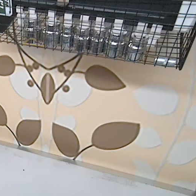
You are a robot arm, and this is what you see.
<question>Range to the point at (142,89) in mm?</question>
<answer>593 mm.</answer>
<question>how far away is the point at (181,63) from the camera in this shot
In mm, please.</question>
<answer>387 mm.</answer>
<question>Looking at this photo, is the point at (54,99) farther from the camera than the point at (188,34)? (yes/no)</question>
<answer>Yes.</answer>
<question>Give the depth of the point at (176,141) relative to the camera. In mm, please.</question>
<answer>631 mm.</answer>
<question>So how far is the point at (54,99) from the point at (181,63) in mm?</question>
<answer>320 mm.</answer>
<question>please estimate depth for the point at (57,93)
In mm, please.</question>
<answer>626 mm.</answer>
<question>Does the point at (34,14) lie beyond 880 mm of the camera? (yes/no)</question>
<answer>No.</answer>
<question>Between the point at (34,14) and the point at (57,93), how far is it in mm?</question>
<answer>259 mm.</answer>
